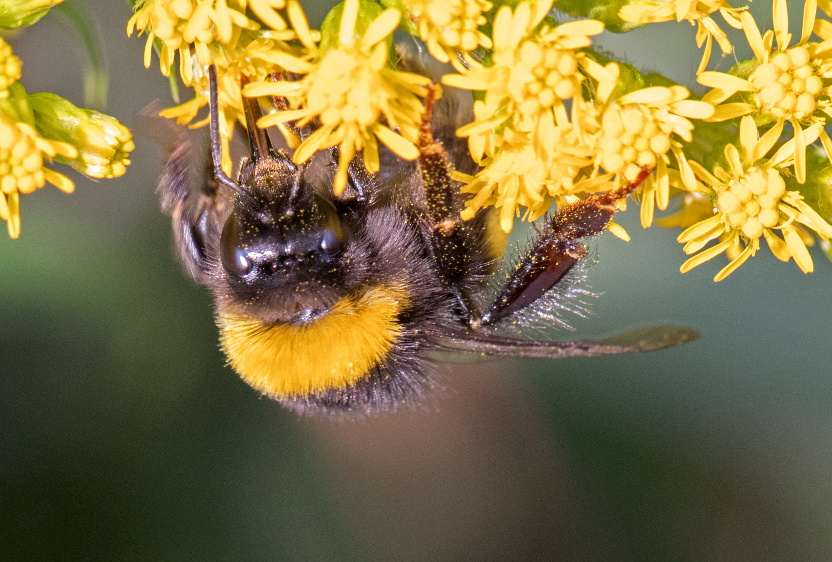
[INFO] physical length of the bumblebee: 1.7 centimeters.
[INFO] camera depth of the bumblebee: 3.5 centimeters.
